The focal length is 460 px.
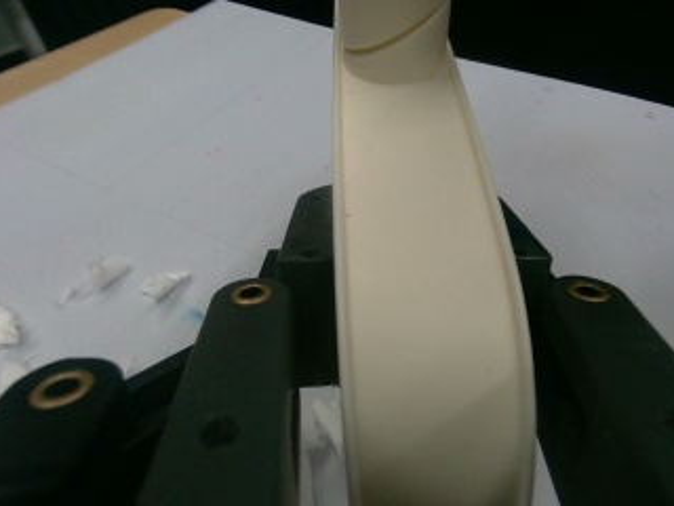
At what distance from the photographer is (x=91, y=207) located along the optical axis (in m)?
0.287

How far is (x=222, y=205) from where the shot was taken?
28.4 centimetres

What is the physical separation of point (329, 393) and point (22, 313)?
0.523ft

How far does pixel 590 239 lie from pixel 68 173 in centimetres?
33.1

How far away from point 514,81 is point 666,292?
0.772 ft

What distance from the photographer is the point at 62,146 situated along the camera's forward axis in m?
0.333

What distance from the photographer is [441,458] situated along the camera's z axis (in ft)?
0.205

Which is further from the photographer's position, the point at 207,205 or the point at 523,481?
the point at 207,205

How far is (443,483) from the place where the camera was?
6.2 cm

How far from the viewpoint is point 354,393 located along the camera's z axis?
0.065 meters

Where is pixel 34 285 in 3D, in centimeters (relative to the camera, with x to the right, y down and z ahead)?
(-15.6, 1.7, 24.6)

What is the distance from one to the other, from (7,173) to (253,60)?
21.5 centimetres

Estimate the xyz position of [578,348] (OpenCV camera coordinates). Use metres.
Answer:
(0.035, 0.014, 0.063)

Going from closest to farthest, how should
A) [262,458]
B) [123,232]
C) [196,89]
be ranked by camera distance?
[262,458], [123,232], [196,89]

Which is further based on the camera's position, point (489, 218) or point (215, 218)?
point (215, 218)

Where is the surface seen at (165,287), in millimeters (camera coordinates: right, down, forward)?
(-88, 18, 242)

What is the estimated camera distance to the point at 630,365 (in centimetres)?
5.9

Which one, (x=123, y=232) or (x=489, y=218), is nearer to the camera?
(x=489, y=218)

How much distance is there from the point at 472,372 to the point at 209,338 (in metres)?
0.039

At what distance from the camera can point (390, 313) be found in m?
0.069

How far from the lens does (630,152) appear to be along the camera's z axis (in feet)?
1.020

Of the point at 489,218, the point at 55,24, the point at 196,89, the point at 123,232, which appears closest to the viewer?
the point at 489,218

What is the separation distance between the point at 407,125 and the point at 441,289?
0.121 feet
